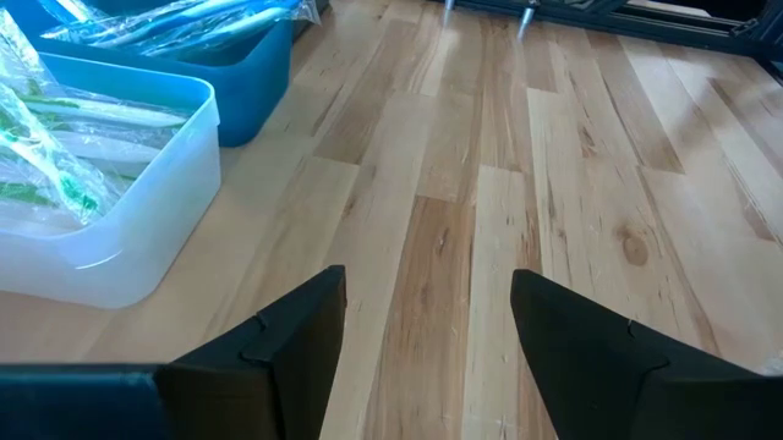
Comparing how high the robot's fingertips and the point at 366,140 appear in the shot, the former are lower.
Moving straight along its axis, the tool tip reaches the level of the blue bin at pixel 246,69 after 177 millimeters.
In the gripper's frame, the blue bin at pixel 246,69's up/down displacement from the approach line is 63 millimeters up.
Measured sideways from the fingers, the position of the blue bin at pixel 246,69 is 106 millimeters to the left.
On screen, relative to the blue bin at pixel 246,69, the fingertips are lower.
